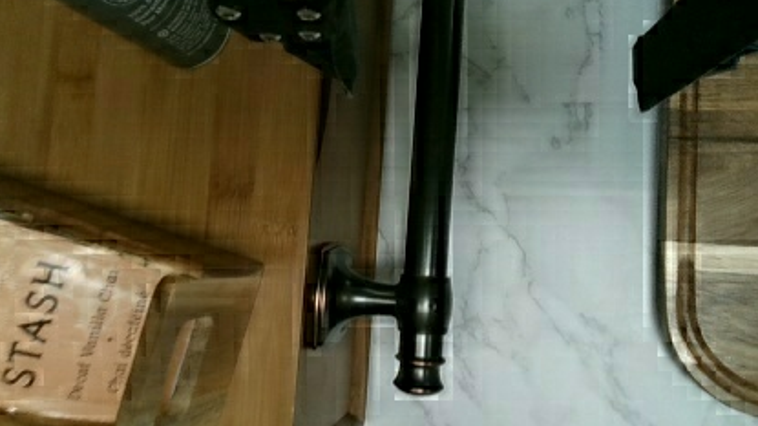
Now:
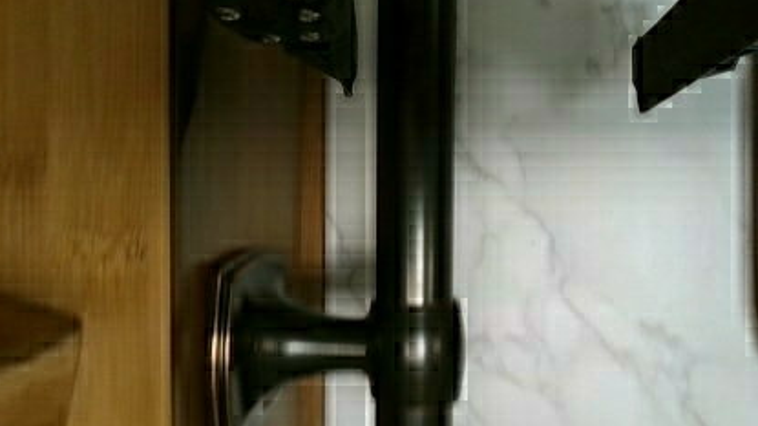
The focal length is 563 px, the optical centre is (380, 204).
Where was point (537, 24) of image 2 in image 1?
[522, 114]
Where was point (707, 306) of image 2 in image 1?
[626, 305]
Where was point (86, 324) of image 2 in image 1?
[265, 266]
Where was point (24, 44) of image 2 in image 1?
[245, 131]
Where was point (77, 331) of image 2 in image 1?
[262, 267]
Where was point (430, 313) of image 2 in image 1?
[432, 280]
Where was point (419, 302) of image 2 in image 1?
[427, 274]
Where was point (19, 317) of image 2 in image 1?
[238, 258]
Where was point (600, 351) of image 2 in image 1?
[553, 332]
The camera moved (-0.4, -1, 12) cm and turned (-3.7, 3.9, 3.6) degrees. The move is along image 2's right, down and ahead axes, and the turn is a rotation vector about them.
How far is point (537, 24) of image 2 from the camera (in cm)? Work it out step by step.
Match in image 1: (522, 114)
Lens distortion: small
Without the rotation = (522, 114) rotated by (3.7, -3.9, -3.6) degrees = (476, 70)
Shift in x = 476 - 537 = -61 px
Pixels from centre = 476 - 380 = 96 px
Depth = (focal length · move right - pixels from centre · move ahead) / shift = (563 · (-0.4) - 96 · 12) / (-61) = (-225.2 - 1152) / (-61) = -1377.2 / (-61) = 22.6 cm
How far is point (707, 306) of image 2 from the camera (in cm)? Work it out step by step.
Match in image 1: (626, 305)
Lens distortion: small
Without the rotation = (626, 305) rotated by (3.7, -3.9, -3.6) degrees = (584, 252)
Shift in x = 584 - 707 = -123 px
Pixels from centre = 584 - 380 = 204 px
Depth = (focal length · move right - pixels from centre · move ahead) / shift = (563 · (-0.4) - 204 · 12) / (-123) = (-225.2 - 2448) / (-123) = -2673.2 / (-123) = 21.7 cm
